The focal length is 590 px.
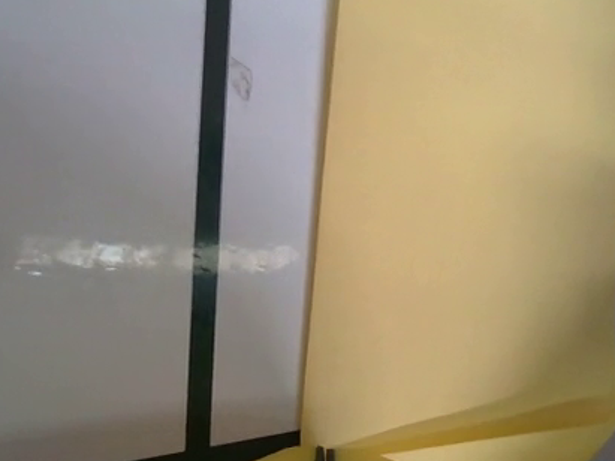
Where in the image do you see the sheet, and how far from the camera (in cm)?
(470, 196), 11.6 cm

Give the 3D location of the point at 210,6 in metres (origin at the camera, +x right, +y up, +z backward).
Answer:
(-0.014, 0.031, -0.084)

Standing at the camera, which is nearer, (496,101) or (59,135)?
(59,135)

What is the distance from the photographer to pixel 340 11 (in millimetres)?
96

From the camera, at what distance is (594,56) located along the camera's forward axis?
0.138 m

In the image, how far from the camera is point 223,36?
85mm

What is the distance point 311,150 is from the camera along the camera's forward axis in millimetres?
94

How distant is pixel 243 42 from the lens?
0.087 m

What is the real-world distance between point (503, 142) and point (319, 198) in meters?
0.047

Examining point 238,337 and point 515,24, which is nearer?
point 238,337

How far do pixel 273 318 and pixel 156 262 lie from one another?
0.068 feet

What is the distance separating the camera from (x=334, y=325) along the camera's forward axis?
0.098 m

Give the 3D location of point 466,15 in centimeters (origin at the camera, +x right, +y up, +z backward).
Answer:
(3.0, 4.0, -11.3)

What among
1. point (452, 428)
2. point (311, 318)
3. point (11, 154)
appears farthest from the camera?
point (452, 428)

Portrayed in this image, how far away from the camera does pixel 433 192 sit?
0.110 m

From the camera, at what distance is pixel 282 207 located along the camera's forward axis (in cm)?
9.2

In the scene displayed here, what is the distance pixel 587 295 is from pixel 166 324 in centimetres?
10.6

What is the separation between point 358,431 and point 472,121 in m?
0.062
